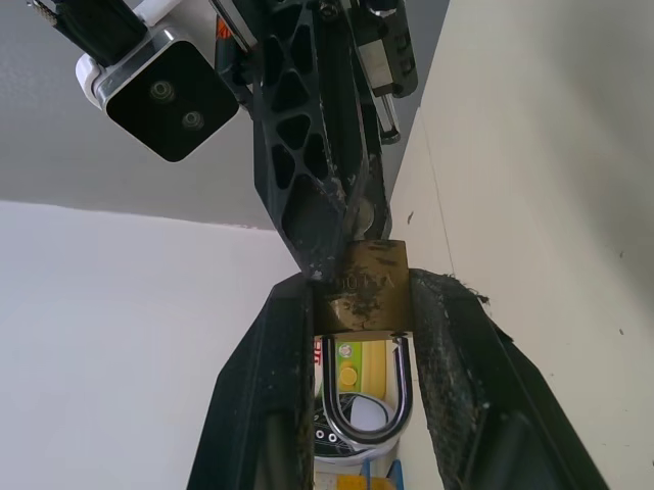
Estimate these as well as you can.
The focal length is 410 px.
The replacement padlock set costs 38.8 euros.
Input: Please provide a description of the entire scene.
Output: A worn brass padlock with a silvery shackle is held between two black gripper fingers, with a dark mechanical assembly touching it from above. Behind the shackle are several colourful objects, including a yellow item and a round black-and-white one. The surroundings include pale cream, white and grey surfaces.
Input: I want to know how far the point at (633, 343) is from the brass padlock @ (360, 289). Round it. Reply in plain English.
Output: The real-world distance between the point at (633, 343) and the brass padlock @ (360, 289) is approximately 14 centimetres.
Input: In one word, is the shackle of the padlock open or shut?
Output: Shut
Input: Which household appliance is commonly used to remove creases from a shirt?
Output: A clothes iron
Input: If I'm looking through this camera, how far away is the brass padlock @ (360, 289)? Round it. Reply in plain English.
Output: The camera's distance to the brass padlock @ (360, 289) comes out to 9 centimetres.
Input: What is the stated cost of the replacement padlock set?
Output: 38.8 euros
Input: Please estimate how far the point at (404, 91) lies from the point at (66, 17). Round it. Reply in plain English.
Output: The Euclidean distance from the point at (404, 91) to the point at (66, 17) measures 12 centimetres.
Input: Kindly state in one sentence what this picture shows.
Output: The picture shows black gripper fingers holding a brass padlock, with brightly coloured objects behind it.
